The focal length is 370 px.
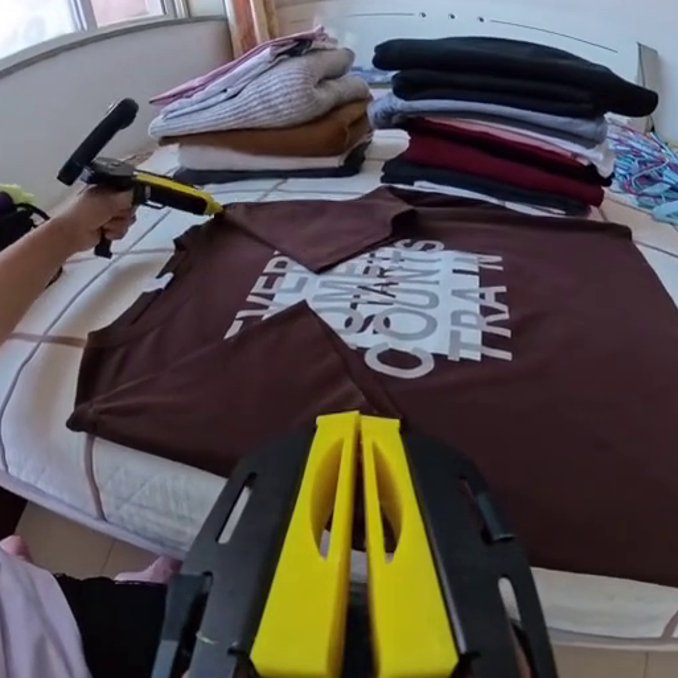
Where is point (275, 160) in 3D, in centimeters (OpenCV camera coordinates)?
(-14.0, -41.0, 82.9)

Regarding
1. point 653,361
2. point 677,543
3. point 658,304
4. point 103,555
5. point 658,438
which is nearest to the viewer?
point 677,543

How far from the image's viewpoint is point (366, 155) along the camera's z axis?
3.100ft

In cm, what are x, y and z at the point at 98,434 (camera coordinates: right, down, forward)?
(-27.4, 8.7, 36.7)

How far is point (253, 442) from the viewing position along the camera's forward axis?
13.09 inches

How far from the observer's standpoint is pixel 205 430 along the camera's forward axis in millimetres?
349

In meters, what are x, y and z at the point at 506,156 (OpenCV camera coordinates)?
(0.302, -0.368, 0.659)

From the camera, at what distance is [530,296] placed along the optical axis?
1.498 feet

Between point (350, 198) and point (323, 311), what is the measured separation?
36.9 centimetres

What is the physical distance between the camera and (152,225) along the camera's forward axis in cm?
79.0

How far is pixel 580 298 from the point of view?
46.2 cm

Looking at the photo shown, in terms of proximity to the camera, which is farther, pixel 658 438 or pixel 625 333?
pixel 625 333

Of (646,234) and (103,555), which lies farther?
(103,555)

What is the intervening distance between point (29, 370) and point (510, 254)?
757mm

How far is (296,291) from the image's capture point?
495 millimetres

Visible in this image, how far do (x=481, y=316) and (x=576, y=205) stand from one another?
0.44m

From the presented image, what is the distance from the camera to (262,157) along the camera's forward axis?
832mm

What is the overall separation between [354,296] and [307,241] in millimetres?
162

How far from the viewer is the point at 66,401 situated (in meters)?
0.43

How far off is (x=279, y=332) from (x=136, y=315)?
0.773ft

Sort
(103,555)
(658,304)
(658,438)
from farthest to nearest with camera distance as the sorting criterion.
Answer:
1. (103,555)
2. (658,304)
3. (658,438)

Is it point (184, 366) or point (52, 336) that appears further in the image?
point (52, 336)

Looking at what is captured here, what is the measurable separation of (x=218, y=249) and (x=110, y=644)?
56.6cm
